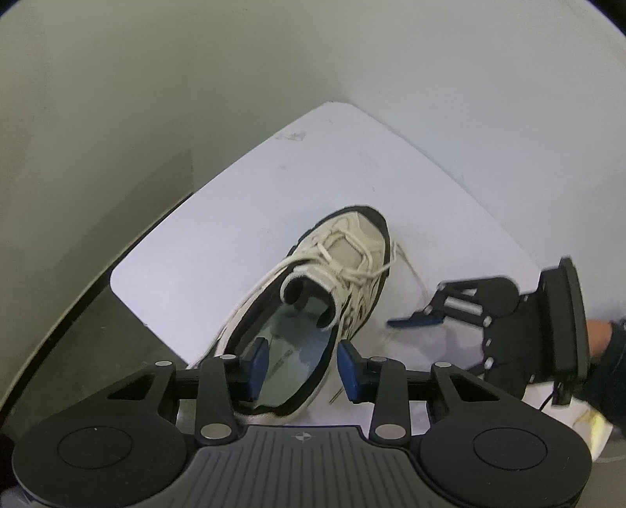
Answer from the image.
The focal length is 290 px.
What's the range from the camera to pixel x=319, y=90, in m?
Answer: It's 0.494 meters away.
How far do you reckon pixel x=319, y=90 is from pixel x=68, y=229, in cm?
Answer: Looks like 72.9 centimeters.
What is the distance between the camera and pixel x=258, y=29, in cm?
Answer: Close to 43.6 centimeters.
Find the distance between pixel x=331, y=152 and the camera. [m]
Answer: It's about 0.408 meters away.
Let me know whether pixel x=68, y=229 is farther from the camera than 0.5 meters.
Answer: yes
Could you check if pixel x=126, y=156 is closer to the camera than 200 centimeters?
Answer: yes
